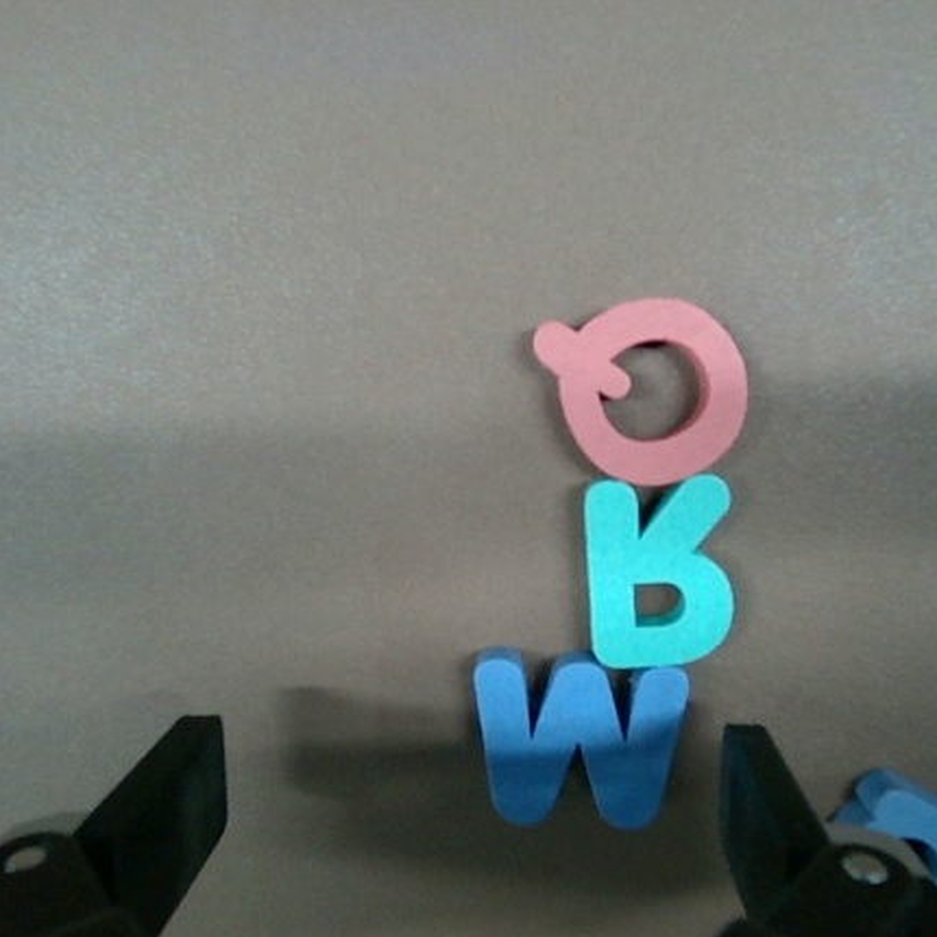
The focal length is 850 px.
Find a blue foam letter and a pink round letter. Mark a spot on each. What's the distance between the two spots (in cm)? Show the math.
Blue foam letter: at (528, 761), depth ≈ 15.1 cm
Pink round letter: at (580, 354), depth ≈ 14.6 cm
Difference in the image plane ≈ 7.3 cm
Depth difference = 15.1 − 14.6 = 0.5 cm
Total distance = √(difference in the image plane² + depth difference²) = √(7.3² + 0.5²) = 7.3 cm
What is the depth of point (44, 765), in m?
0.160
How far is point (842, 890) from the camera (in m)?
0.100
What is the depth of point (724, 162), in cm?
14.7
